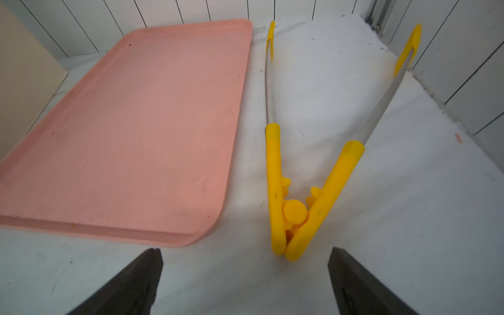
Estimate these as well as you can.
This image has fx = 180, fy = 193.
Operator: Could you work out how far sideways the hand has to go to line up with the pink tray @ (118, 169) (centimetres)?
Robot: 13.6 left
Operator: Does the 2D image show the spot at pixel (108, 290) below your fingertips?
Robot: yes
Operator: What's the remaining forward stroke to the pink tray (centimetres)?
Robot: 9.8
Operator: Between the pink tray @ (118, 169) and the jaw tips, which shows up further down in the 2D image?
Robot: the jaw tips
